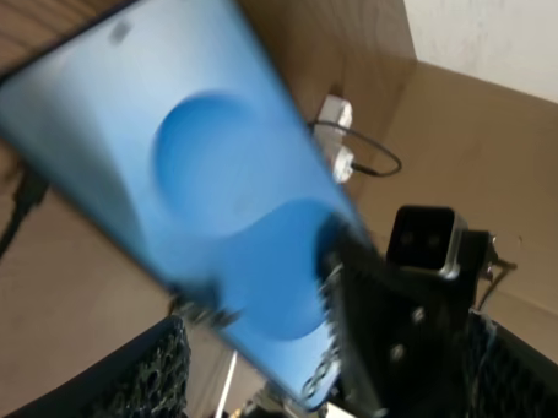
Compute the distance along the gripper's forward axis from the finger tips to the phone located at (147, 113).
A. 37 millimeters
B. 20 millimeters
A
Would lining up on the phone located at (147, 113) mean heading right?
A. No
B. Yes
A
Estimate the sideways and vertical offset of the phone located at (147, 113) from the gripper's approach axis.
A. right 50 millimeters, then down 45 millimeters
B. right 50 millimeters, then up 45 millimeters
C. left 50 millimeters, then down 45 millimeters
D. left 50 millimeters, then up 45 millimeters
D
